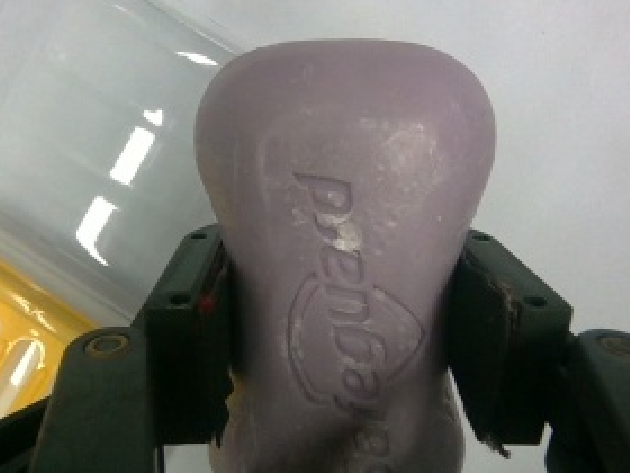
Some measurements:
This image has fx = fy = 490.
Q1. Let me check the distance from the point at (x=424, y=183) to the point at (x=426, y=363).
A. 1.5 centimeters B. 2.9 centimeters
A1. B. 2.9 centimeters

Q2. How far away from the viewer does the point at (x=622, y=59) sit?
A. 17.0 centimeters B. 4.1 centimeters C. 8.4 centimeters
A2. A. 17.0 centimeters

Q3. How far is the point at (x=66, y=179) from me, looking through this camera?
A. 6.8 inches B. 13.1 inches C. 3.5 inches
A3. A. 6.8 inches

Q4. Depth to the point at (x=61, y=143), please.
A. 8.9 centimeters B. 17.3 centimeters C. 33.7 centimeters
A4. B. 17.3 centimeters

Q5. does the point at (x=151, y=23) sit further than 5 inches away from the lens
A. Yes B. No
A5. A. Yes

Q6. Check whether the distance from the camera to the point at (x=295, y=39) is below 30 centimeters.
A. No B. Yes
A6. B. Yes

